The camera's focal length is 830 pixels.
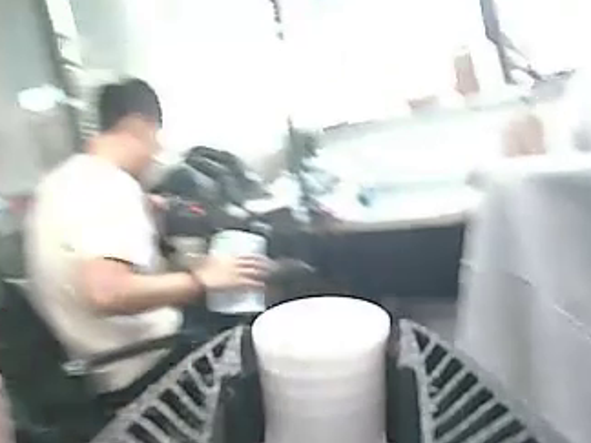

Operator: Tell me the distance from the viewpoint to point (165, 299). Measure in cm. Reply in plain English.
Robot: From where the picture was taken, point (165, 299) is about 164 centimeters away.
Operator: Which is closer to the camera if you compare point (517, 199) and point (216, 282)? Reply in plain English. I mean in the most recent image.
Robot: Of point (517, 199) and point (216, 282), the camera is closer to point (517, 199).
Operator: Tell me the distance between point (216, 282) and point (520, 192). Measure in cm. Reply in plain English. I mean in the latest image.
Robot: The real-world distance between point (216, 282) and point (520, 192) is approximately 110 centimeters.
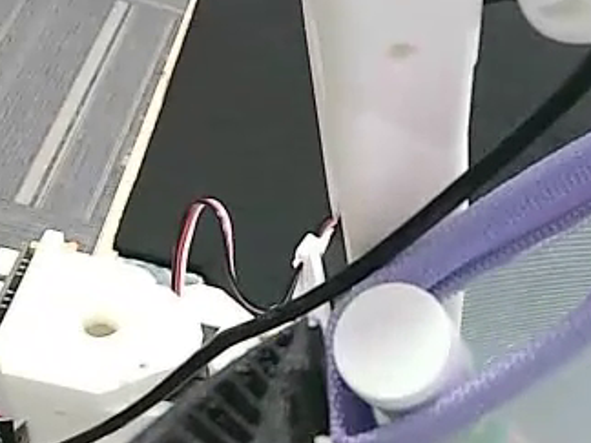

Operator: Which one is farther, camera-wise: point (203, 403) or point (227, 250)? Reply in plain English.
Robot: Of the two, point (203, 403) and point (227, 250), the farther is point (227, 250).
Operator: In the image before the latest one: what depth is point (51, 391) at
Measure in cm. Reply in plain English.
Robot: The photo places point (51, 391) at a depth of 170 centimeters.
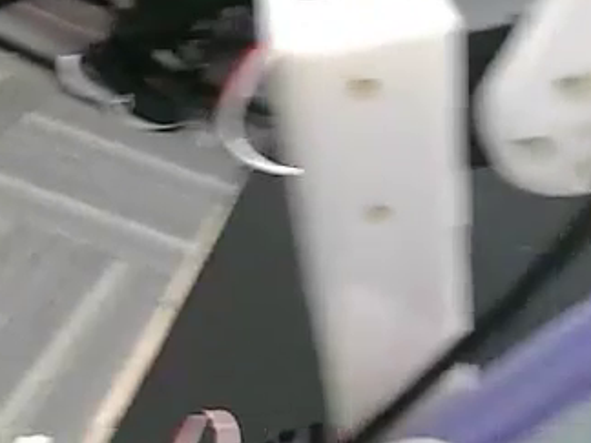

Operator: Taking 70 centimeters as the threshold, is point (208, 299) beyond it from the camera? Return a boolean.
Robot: False
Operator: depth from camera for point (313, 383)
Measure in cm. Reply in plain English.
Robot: Seen from the camera, point (313, 383) lies at a depth of 33 centimeters.
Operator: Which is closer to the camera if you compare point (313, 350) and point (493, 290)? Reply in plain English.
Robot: Between point (313, 350) and point (493, 290), the one that comes first in depth is point (313, 350).
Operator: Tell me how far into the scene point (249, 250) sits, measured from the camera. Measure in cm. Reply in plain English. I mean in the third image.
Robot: The distance from the camera to point (249, 250) comes out to 36 centimeters.
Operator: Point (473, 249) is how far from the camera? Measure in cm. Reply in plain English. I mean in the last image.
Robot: The distance from the camera to point (473, 249) is 41 centimeters.
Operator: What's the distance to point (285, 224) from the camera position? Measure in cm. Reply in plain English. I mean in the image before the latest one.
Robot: The range from the camera to point (285, 224) is 37 centimeters.
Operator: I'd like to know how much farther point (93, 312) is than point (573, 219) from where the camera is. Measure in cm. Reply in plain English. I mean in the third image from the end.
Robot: Taking point (573, 219) as the reference, point (93, 312) is farther away by 101 centimeters.
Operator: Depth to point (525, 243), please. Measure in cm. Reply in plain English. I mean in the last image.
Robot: From the lens, point (525, 243) is about 43 centimeters away.
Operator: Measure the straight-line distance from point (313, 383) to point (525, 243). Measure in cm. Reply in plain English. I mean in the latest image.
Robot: Measured point to point, point (313, 383) and point (525, 243) are 16 centimeters apart.
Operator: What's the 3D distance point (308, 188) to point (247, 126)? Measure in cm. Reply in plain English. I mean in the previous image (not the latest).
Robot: A straight line from point (308, 188) to point (247, 126) would be 4 centimeters long.
